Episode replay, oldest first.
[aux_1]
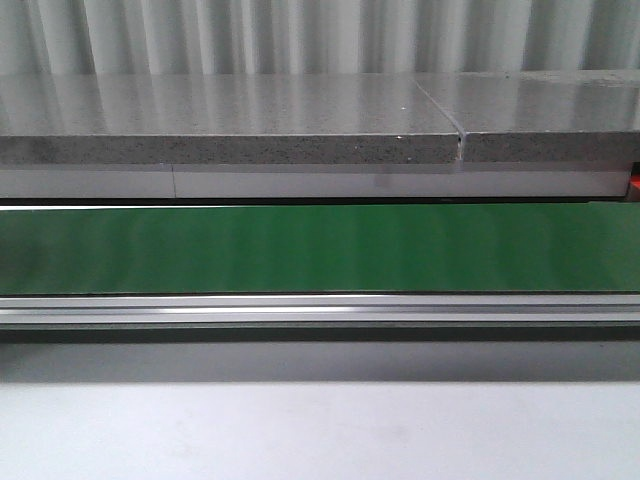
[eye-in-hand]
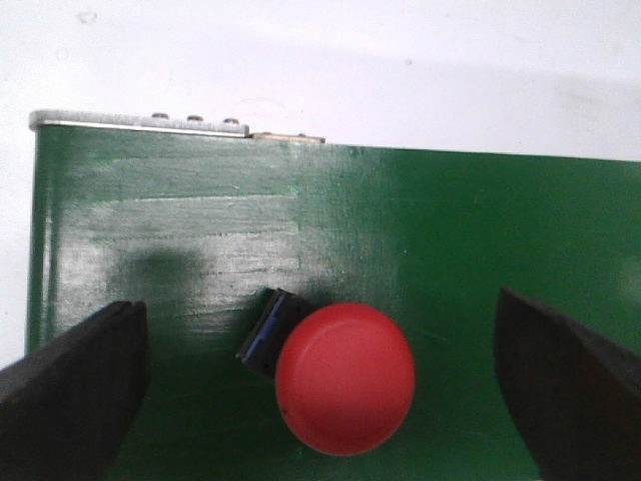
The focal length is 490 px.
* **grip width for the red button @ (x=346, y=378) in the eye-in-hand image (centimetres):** 4.2
